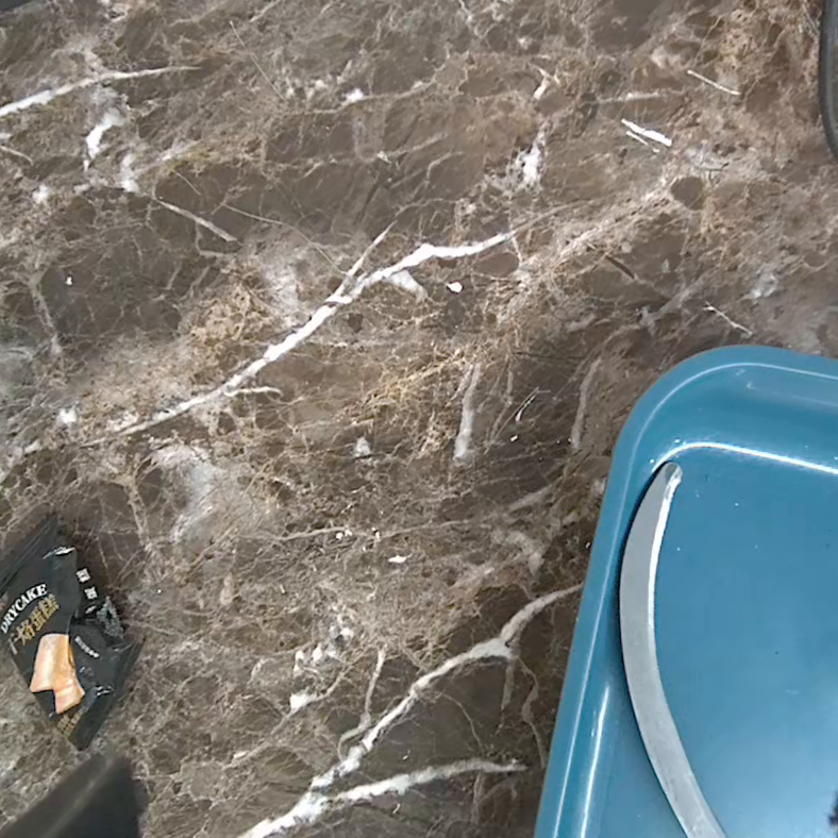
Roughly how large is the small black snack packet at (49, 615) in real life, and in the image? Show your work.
Physical size ≈ 7.8 cm
Endpoints: (8, 554), (112, 707)
Size in pixels = √((112 - 8)² + (707 - 554)²) = 185 px
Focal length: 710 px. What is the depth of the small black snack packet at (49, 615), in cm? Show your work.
Distance = focal length × physical size / size in pixels = 710 × 7.8 / 185 = 29.9 cm
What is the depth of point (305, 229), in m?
0.346
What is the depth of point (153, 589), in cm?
31.7
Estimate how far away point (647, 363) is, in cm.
33.1
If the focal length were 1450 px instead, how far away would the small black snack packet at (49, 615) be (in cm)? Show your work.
Distance = focal length × physical size / size in pixels = 1450 × 7.8 / 185 = 61.1 cm
